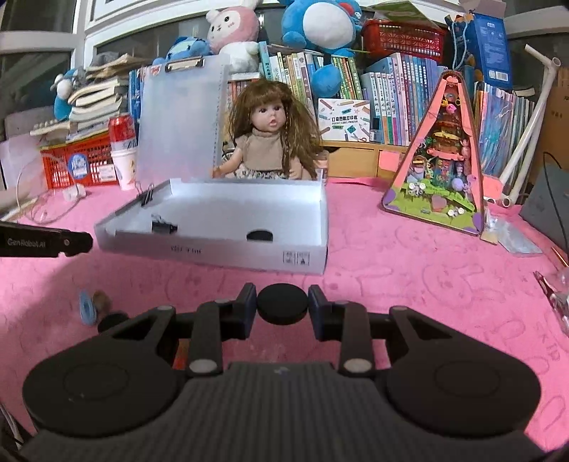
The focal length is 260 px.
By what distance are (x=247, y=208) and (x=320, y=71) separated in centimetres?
36.1

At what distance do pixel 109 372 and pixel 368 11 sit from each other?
34.92 inches

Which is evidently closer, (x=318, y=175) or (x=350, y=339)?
(x=350, y=339)

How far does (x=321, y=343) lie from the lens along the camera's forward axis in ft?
0.637

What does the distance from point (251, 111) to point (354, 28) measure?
40.6 centimetres

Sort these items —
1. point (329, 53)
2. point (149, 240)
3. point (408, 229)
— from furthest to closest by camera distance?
point (329, 53)
point (408, 229)
point (149, 240)

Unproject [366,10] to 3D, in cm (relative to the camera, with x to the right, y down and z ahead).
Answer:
(24.7, -62.8, 54.9)

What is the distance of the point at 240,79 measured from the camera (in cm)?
53.8

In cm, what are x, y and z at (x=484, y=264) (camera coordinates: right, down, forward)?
(27.4, 5.2, 27.8)

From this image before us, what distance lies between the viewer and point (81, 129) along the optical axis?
54.9 cm

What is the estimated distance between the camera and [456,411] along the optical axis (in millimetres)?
35

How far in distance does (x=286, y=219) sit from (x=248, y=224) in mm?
58

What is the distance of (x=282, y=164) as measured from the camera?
20.23 inches

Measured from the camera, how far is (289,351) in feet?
0.615

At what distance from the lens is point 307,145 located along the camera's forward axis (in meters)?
0.513

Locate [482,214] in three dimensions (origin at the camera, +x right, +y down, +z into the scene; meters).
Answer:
(0.320, -0.018, 0.332)

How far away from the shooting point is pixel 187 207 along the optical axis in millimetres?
437

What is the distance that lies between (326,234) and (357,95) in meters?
0.461

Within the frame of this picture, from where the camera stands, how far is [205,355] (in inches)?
2.38

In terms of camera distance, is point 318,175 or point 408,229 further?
point 318,175

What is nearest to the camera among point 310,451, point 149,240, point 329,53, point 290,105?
point 310,451

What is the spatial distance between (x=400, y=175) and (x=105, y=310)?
0.443m

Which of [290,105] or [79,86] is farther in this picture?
[79,86]
